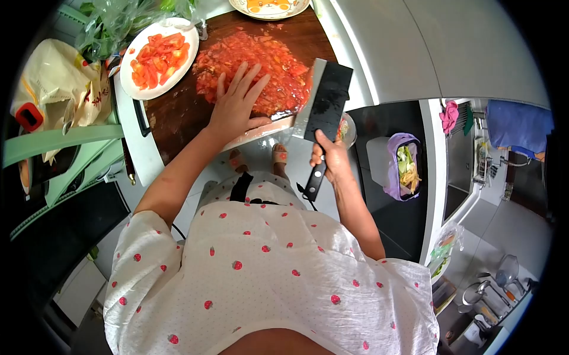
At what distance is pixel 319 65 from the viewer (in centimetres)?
33.3

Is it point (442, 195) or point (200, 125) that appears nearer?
point (200, 125)

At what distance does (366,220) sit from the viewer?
0.321 meters

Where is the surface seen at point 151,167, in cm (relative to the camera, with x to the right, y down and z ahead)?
(-31.2, -2.0, 35.7)

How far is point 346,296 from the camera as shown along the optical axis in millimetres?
137

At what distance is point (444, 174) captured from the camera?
52.2 centimetres

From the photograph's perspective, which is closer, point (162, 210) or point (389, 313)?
point (389, 313)

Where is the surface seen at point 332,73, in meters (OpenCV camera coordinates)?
(0.108, -0.218, 0.333)

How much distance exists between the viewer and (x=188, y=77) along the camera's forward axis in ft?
0.982

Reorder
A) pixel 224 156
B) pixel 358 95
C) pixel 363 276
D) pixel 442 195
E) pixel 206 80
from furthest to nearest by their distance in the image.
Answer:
pixel 224 156 → pixel 442 195 → pixel 358 95 → pixel 206 80 → pixel 363 276

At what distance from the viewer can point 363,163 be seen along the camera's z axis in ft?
3.724

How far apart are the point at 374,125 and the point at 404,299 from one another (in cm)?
113.5

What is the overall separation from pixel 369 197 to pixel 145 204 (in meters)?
1.295

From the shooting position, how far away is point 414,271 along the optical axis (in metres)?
0.210

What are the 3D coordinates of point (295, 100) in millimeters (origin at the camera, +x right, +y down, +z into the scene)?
(30, -154, 347)

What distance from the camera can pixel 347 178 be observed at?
0.335m

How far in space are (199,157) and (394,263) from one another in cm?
37.5

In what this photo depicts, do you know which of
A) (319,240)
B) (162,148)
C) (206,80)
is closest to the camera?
(319,240)

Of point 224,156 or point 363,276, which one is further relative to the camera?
point 224,156

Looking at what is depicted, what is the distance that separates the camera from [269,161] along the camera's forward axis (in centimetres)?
115.4

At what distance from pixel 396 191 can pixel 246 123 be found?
648mm

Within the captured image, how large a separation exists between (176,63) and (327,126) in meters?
0.342

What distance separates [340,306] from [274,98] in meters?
0.354
